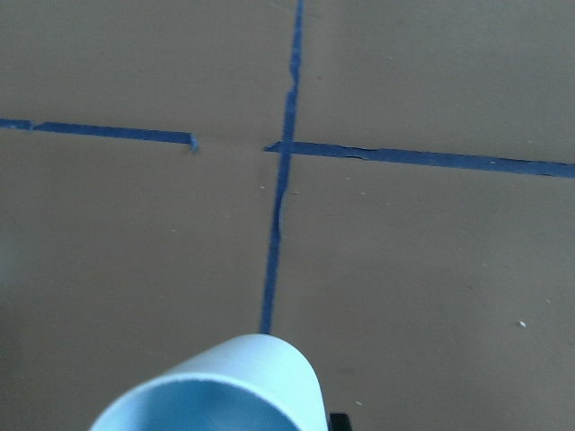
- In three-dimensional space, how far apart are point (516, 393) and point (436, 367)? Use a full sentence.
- As the crow flies, point (516, 393) to point (436, 367) is 5.6 centimetres.
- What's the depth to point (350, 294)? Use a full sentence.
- The camera is separated from point (350, 294) by 32.8 centimetres.
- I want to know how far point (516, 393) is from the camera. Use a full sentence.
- The photo places point (516, 393) at a depth of 29.5 centimetres.
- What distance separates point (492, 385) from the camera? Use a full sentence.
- Judging by eye, point (492, 385) is 29.9 centimetres from the camera.
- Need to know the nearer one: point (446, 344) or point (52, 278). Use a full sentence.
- Between point (446, 344) and point (52, 278), the one more in the foreground is point (446, 344).
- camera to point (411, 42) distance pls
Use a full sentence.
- Relative to the camera, point (411, 42) sits at a depth of 31.6 centimetres.
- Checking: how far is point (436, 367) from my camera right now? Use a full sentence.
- The scene depth at point (436, 367) is 31.0 centimetres.
